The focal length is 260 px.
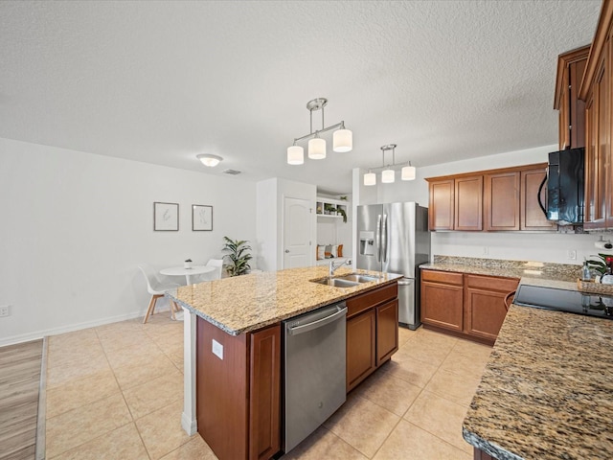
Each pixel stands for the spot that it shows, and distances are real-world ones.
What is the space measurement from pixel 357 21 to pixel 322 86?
59 centimetres

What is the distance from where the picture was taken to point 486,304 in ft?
9.87

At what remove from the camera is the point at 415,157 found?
3.67 meters

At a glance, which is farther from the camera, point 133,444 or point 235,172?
point 235,172

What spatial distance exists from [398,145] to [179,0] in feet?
8.55

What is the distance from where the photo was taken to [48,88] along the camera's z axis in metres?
1.95

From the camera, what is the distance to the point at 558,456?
52cm

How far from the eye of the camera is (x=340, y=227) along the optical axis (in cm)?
709

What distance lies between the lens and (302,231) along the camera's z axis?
5457 millimetres

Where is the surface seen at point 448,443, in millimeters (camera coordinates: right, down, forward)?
(917, 1374, 1654)

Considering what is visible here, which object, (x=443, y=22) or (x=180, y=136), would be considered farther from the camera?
(x=180, y=136)

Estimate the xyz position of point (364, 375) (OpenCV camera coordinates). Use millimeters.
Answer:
(489, 1225, 2166)

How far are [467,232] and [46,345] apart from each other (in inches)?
216

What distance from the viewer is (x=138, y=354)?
2.80m

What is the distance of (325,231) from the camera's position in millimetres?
6723

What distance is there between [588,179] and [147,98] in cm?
289

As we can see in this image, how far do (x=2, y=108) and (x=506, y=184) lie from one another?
5.22 metres

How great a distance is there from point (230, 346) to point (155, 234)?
11.4 ft

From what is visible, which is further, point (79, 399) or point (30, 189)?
point (30, 189)

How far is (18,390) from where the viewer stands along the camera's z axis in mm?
2178

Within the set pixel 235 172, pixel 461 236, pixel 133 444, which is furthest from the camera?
pixel 235 172

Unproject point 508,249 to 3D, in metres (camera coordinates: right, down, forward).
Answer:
(2.68, 0.26, 3.42)

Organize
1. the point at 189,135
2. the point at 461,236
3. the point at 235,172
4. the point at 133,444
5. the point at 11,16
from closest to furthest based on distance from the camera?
the point at 11,16 → the point at 133,444 → the point at 189,135 → the point at 461,236 → the point at 235,172
